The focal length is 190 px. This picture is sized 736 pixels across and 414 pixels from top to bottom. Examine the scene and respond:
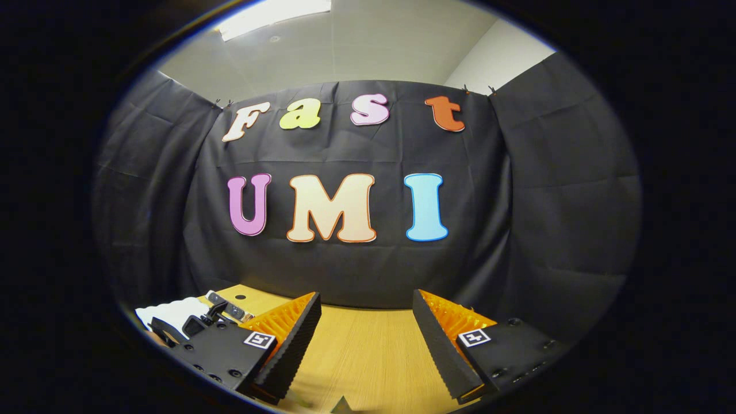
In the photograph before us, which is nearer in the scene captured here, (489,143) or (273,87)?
(489,143)

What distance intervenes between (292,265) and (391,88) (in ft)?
3.736

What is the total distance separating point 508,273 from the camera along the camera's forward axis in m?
0.630

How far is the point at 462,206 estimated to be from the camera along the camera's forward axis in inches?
27.55

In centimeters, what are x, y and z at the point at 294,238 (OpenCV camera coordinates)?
(-30.9, 12.3, 70.8)

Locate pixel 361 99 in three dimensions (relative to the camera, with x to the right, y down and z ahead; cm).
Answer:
(-3.6, -67.7, 80.1)

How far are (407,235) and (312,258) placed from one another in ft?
1.312

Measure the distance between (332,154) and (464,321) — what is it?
2.620 ft

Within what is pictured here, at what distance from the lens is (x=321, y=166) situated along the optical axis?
0.748 metres

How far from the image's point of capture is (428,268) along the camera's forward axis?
2.249ft

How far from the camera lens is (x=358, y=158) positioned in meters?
0.756

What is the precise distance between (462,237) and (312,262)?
63.2 centimetres

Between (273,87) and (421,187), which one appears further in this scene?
(273,87)

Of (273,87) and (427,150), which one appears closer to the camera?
(427,150)

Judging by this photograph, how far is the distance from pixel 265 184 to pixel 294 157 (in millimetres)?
190

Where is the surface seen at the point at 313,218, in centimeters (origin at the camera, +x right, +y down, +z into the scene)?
(-22.6, 2.8, 72.0)

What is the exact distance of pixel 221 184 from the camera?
2.425 feet

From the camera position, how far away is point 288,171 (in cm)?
73.9

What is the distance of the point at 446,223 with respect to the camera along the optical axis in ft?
2.299

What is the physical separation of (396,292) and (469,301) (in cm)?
36.9

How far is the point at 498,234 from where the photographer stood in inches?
26.34
